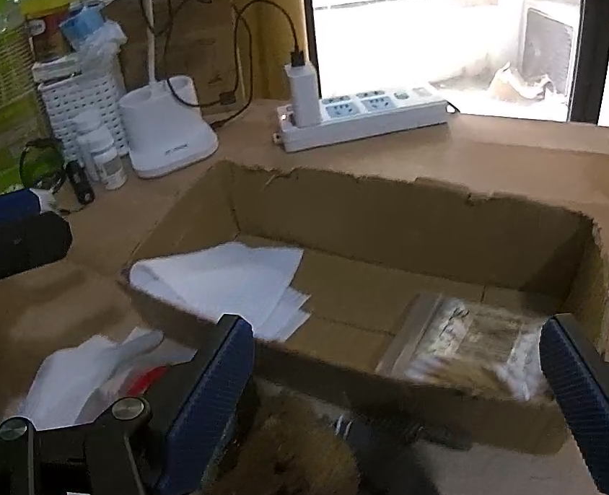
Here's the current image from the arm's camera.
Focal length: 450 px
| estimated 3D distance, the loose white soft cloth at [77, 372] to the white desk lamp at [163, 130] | 34.5cm |
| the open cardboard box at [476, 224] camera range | 25.5cm |
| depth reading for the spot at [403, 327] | 24.1cm |
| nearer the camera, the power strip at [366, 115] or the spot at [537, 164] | the spot at [537, 164] |
